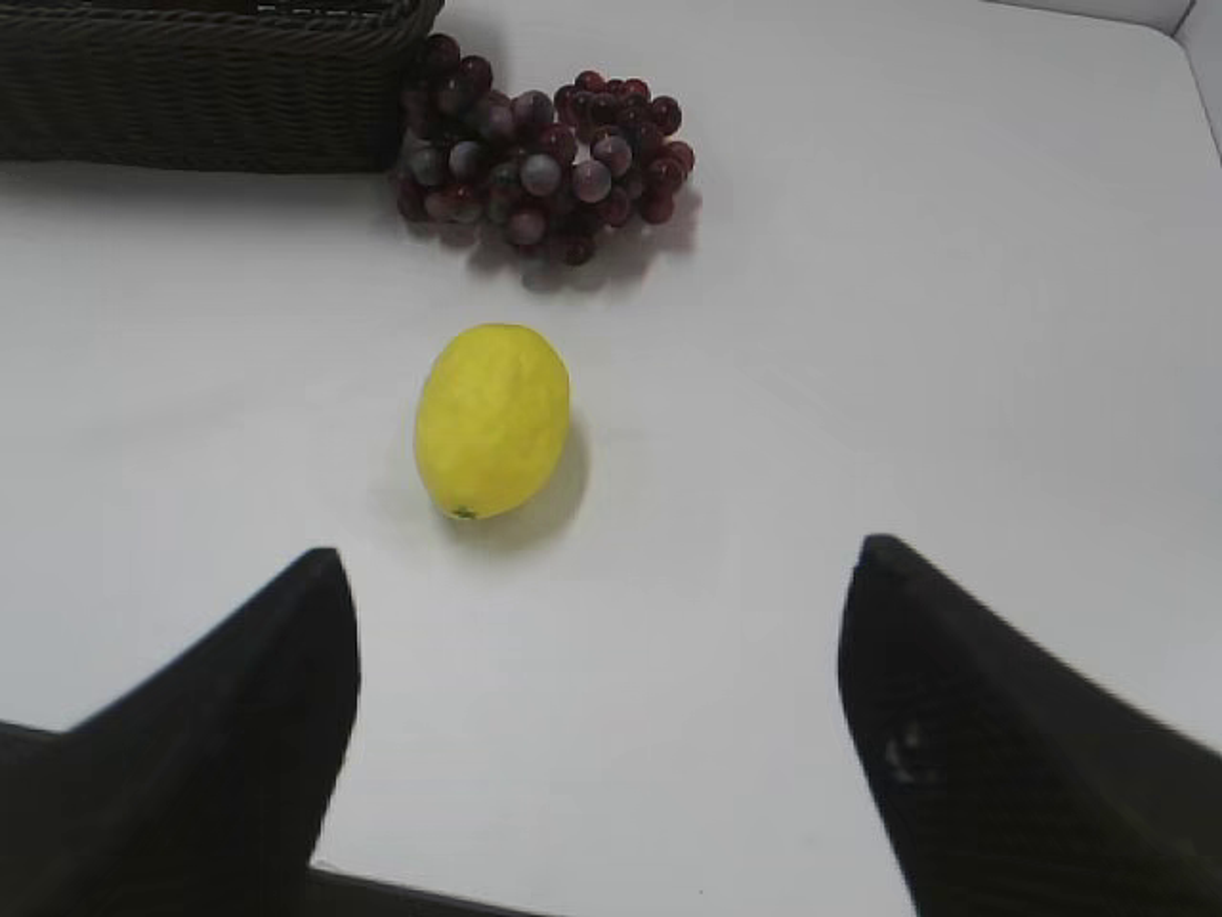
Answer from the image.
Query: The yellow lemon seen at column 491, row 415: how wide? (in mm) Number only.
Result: 58
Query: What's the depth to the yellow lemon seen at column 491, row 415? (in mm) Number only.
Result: 334
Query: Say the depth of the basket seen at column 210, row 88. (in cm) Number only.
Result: 42.0
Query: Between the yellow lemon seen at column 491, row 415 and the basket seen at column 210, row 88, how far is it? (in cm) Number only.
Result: 21.7
